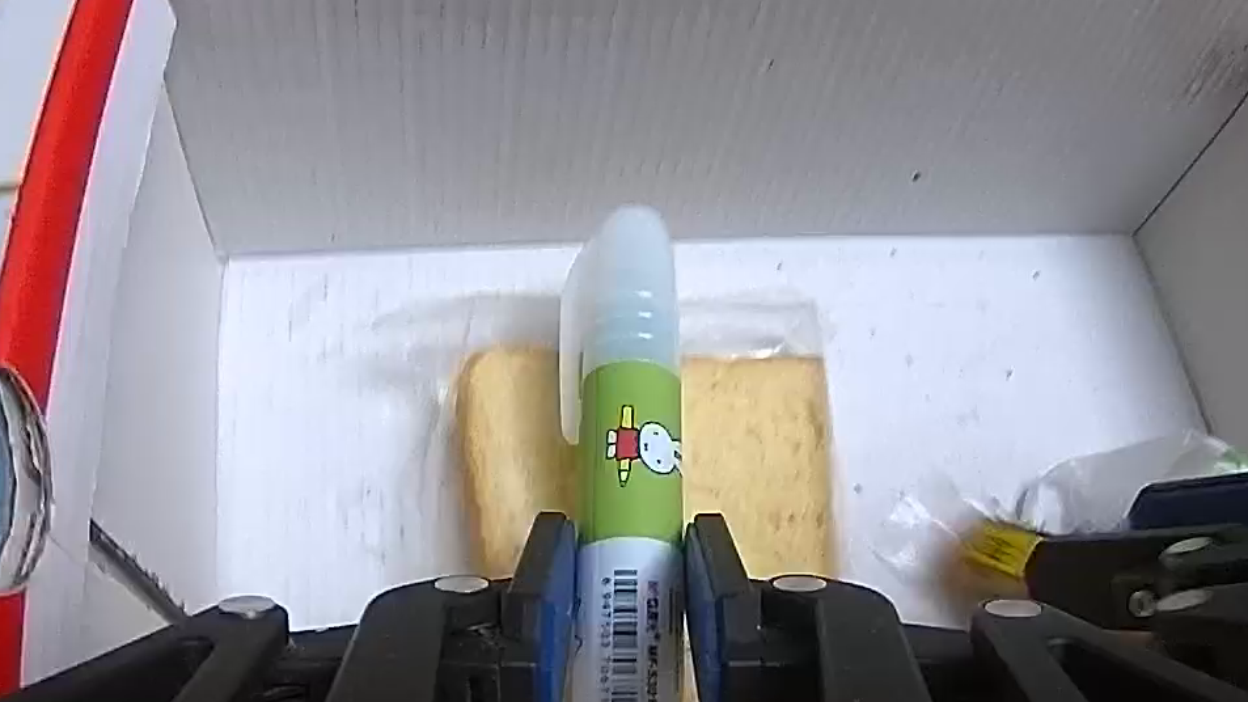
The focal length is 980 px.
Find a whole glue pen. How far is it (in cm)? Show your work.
Position in the image: (620, 325)
Endpoints: (578, 510), (682, 507)
Size in the image = sqrt((682 - 578)**2 + (510 - 507)**2) = 104 px
True size ~ 1.7 cm
Distance from the camera = focal length * true size / size in the image = 980 * 1.7 / 104 = 16.0 cm
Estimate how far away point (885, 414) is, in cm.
24.1
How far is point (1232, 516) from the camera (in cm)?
16.2
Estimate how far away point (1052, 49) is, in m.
0.214
